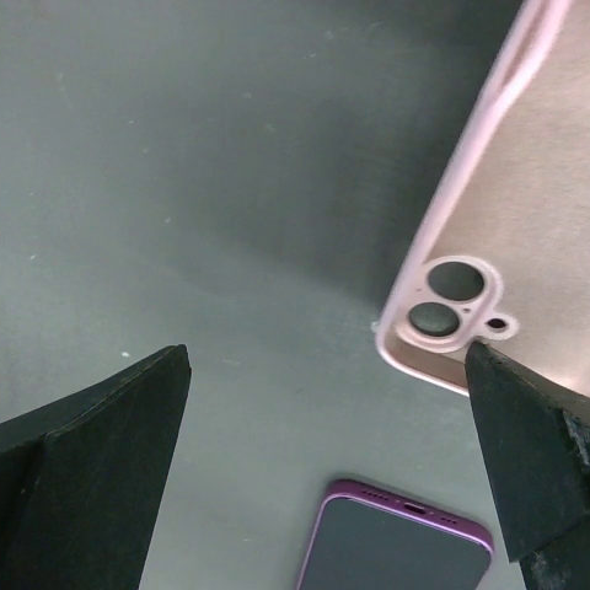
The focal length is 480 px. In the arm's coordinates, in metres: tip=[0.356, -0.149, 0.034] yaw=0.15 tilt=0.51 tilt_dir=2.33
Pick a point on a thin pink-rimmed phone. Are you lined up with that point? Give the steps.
Thin pink-rimmed phone: at (377, 537)
Spot straight below the gripper: (340, 332)
Gap right in the picture ~ 0.017 m
Gap up in the picture ~ -0.094 m
Picture right, in the arm's axes = (cos(yaw), sin(yaw)) = (cos(0.15), sin(0.15)) = (0.989, 0.149)
Picture up, in the arm's axes = (-sin(yaw), cos(yaw)) = (-0.149, 0.989)
Move = gap right * picture right + gap up * picture up = 0.017 * (0.989, 0.149) + (-0.094) * (-0.149, 0.989) = (0.031, -0.090) m
Goal = tip + move = (0.356, -0.149) + (0.031, -0.090) = (0.387, -0.239) m
Length of the move = sqrt(0.031**2 + (-0.090)**2) = 0.095 m
Lined up (within 0.02 m)? 0.095 >= 0.02, so no
